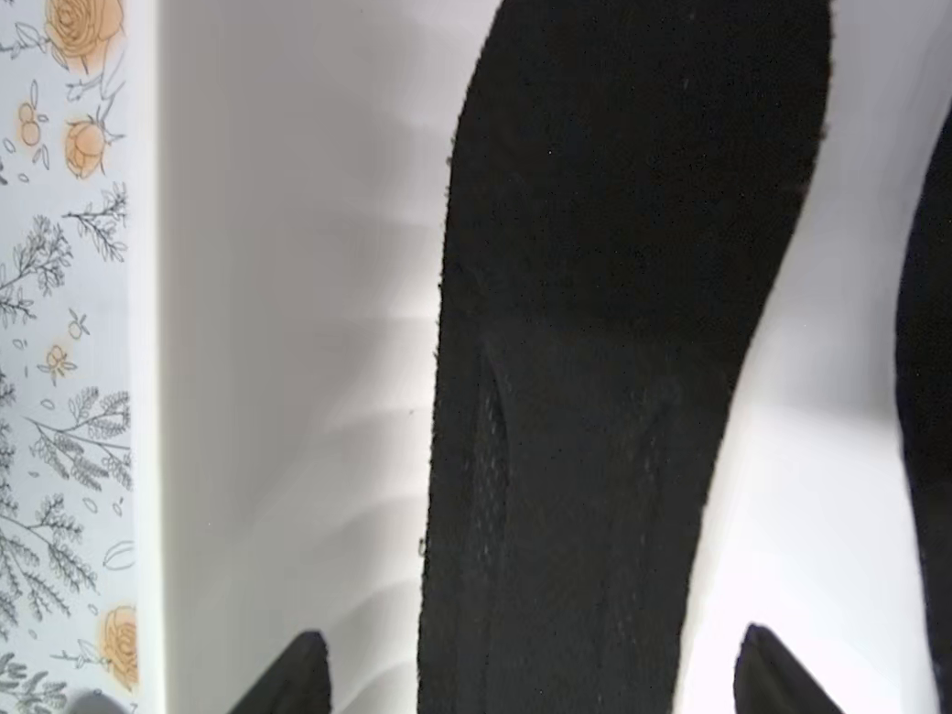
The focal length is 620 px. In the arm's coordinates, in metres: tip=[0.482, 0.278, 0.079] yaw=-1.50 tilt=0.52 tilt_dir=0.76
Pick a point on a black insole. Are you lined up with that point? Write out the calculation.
Black insole: at (643, 105)
Spot straight below the gripper: (601, 540)
Gap right in the picture ≈ 0.008 m
Gap up in the picture ≈ 0.089 m
Picture right, in the arm's axes = (cos(yaw), sin(yaw)) = (cos(-1.50), sin(-1.50)) = (0.071, -0.997)
Picture up, in the arm's axes = (-sin(yaw), cos(yaw)) = (0.997, 0.071)
Move = gap right × picture right + gap up × picture up = 0.008 × (0.071, -0.997) + 0.089 × (0.997, 0.071) = (0.089, -0.002) m
Goal = tip + move = (0.482, 0.278) + (0.089, -0.002) = (0.571, 0.276) m
Length of the move = √(0.089² + (-0.002)²) = 0.089 m
Lined up (within 0.02 m)? 0.089 ≥ 0.02, so no
